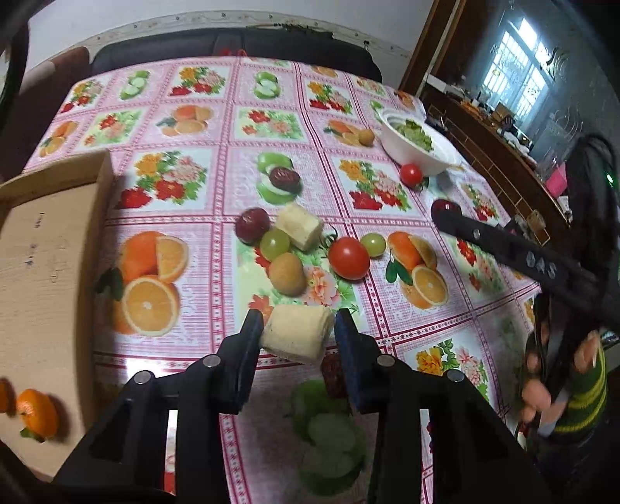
The depth of the banana chunk at (297, 336) is 10.2 cm.
The depth of the flowered tablecloth at (193, 128) is 26.6 cm.
The depth of the point at (292, 124) is 32.0 cm.
The depth of the tomato at (348, 257) is 17.5 cm.
The depth of the point at (209, 349) is 14.0 cm.
The depth of the point at (158, 120) is 26.2 cm.
The estimated depth of the point at (233, 256) from the camera is 18.3 cm.
